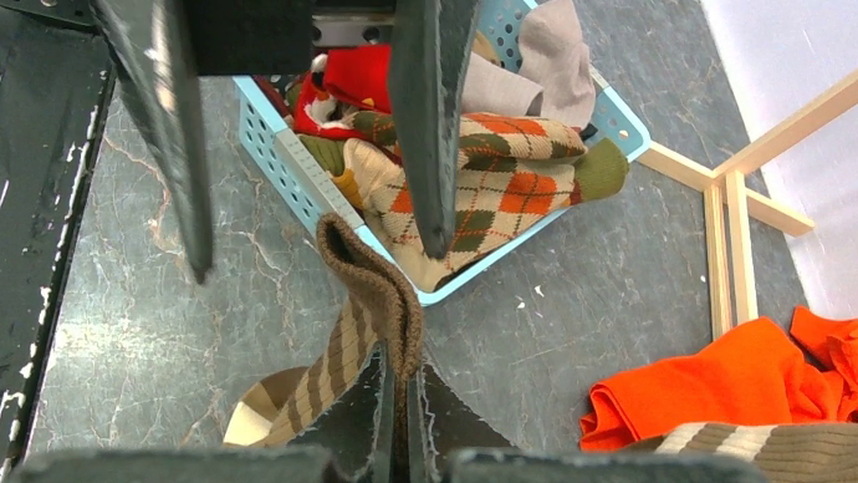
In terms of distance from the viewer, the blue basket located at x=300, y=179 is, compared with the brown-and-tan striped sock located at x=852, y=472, farther.
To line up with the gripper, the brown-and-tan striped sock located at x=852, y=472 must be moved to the left in this image.
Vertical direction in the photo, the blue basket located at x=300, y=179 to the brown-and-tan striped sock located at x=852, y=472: down.
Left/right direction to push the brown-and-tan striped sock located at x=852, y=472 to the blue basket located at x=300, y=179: left.
